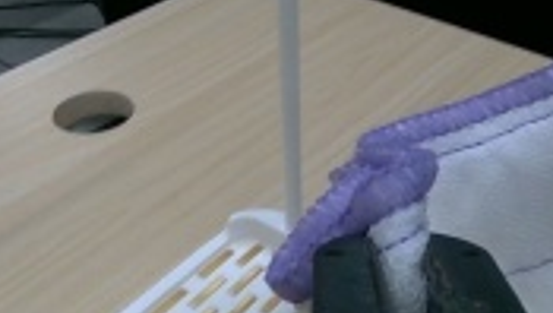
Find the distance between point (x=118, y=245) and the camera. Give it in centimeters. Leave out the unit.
34.7

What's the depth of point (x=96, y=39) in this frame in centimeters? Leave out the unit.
52.7

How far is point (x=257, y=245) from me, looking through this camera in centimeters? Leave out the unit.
32.6

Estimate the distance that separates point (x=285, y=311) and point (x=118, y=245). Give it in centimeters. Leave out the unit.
10.7

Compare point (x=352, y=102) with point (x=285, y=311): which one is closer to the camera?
point (x=285, y=311)

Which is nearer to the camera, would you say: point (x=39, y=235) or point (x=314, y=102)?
point (x=39, y=235)

